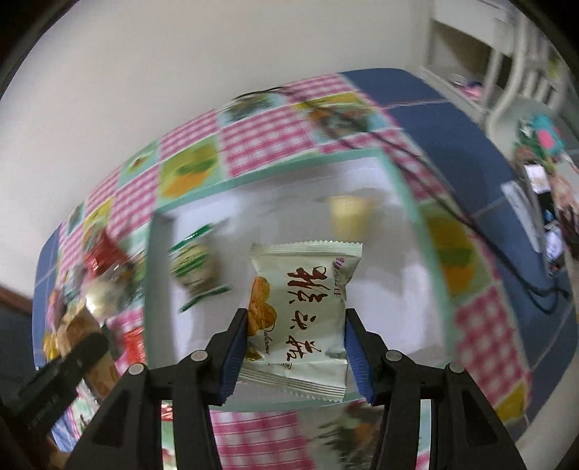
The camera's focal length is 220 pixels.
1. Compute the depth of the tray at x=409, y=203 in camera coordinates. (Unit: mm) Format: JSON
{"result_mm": 196}
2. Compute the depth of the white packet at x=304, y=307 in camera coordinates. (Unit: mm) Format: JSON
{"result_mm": 107}
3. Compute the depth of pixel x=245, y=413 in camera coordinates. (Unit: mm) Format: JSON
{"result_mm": 176}
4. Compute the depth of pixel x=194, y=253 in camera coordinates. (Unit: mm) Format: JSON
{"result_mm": 218}
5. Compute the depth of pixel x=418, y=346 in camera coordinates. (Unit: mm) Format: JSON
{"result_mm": 169}
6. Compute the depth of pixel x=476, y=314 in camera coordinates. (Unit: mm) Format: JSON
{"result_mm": 167}
